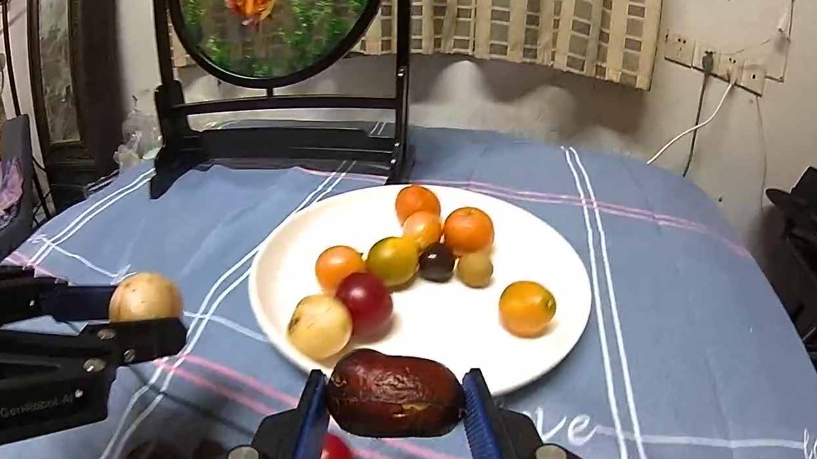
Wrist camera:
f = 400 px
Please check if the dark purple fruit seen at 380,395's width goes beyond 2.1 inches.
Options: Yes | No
No

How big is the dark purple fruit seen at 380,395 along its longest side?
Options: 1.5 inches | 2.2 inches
1.5 inches

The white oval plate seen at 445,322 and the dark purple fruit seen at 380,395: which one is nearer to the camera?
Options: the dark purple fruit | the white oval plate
the dark purple fruit

